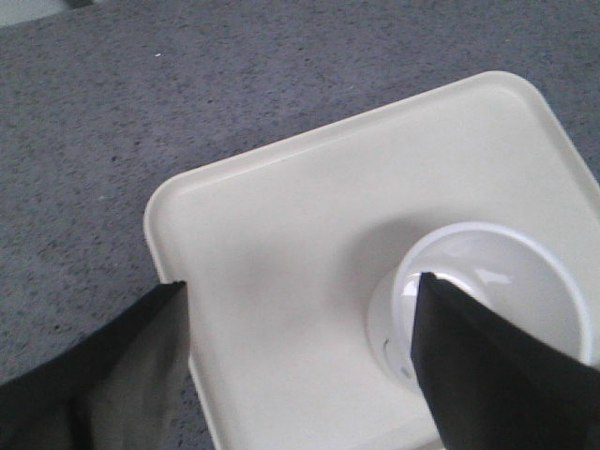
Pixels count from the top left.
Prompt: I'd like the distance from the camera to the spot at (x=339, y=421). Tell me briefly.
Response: The estimated depth of the spot at (x=339, y=421) from the camera is 28.1 cm.

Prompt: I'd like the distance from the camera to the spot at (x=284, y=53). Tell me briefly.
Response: The estimated depth of the spot at (x=284, y=53) from the camera is 36.0 cm.

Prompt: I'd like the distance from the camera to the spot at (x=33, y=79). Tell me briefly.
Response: The estimated depth of the spot at (x=33, y=79) from the camera is 33.9 cm.

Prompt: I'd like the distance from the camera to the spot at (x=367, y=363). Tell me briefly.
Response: The estimated depth of the spot at (x=367, y=363) from the camera is 29.2 cm.

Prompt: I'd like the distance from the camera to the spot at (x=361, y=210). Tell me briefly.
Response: The estimated depth of the spot at (x=361, y=210) from the camera is 32.2 cm.

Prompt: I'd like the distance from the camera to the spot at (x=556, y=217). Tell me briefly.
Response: The estimated depth of the spot at (x=556, y=217) from the camera is 32.9 cm.

